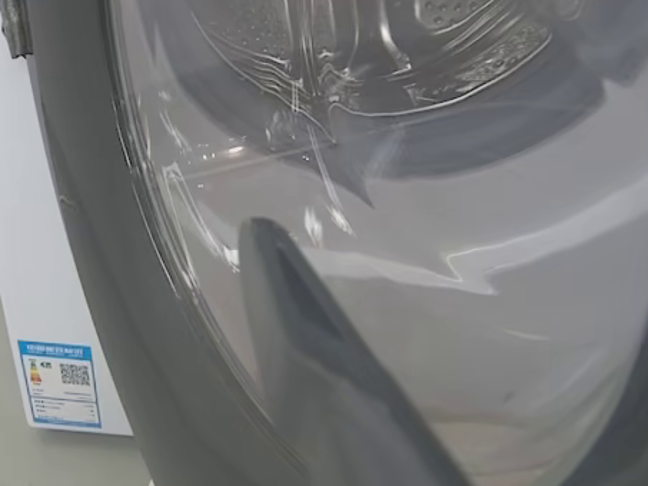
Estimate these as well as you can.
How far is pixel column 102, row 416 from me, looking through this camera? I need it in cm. 64.9 cm
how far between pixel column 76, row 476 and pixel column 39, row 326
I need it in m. 0.172 m
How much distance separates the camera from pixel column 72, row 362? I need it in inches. 23.9 in
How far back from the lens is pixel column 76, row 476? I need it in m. 0.658 m
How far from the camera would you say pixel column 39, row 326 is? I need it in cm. 58.1 cm
